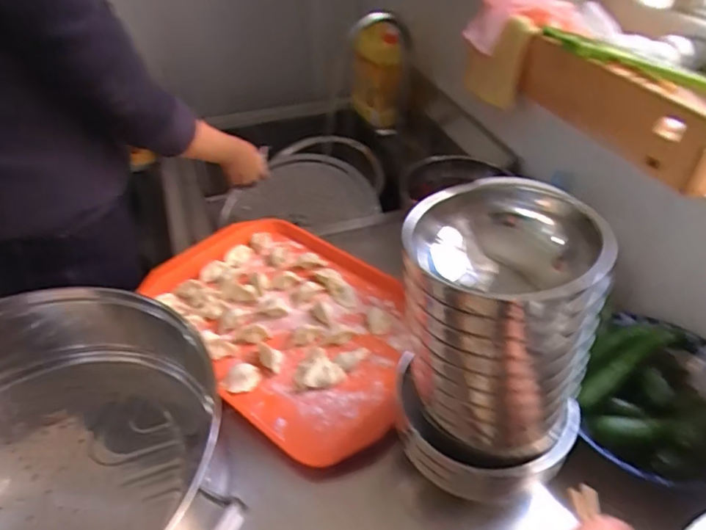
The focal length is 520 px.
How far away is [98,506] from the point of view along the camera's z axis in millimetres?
542

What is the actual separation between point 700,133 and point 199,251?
681 millimetres

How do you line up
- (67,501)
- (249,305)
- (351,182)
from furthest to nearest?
(351,182) > (249,305) > (67,501)

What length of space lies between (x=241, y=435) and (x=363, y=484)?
5.90 inches

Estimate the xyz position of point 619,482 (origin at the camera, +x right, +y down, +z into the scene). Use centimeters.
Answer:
(25.5, 20.8, 49.3)

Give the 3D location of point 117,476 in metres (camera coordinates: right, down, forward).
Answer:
(-0.259, 0.233, 0.566)

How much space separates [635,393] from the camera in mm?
577

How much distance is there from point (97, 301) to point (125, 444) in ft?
0.57

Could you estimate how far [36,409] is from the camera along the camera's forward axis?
24.79 inches

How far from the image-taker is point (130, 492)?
1.812 feet

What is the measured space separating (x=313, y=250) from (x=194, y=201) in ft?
1.43

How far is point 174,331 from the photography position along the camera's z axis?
58.9 cm

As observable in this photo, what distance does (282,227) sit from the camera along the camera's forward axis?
873 mm

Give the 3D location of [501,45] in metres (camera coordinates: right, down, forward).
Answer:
(0.233, -0.344, 0.808)

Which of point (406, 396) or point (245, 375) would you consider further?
point (245, 375)

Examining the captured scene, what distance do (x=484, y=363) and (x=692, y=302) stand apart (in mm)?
389

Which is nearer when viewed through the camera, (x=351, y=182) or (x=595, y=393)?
(x=595, y=393)

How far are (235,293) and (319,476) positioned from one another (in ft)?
0.98

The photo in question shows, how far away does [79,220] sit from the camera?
698 mm

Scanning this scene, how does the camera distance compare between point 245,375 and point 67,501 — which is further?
point 245,375

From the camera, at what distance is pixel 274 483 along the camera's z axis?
560mm

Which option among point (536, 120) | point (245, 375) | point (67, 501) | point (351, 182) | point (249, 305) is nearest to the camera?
point (67, 501)

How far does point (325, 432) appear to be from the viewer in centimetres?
59.9
